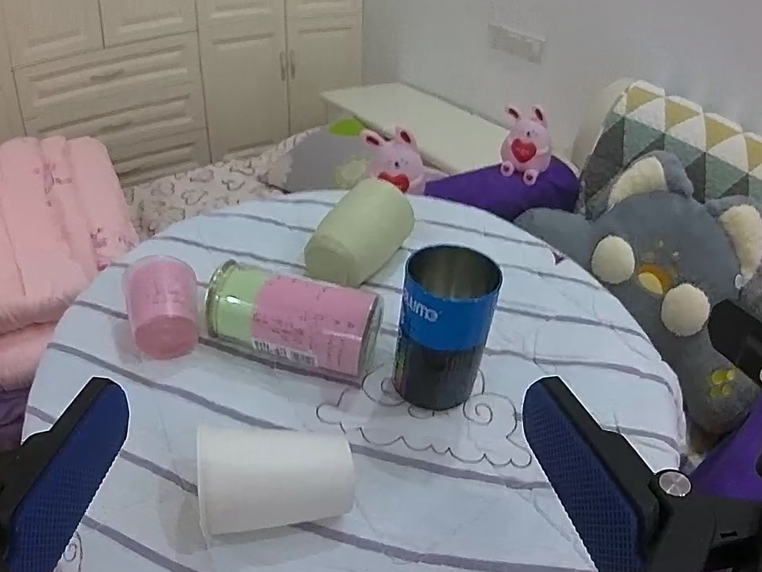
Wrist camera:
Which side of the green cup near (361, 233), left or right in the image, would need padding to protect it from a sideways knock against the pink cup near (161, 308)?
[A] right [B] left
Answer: B
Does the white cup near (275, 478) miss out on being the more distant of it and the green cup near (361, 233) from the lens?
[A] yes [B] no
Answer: A
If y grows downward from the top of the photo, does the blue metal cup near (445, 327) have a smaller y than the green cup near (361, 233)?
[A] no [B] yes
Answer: A
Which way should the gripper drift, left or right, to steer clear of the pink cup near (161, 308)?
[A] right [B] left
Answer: A
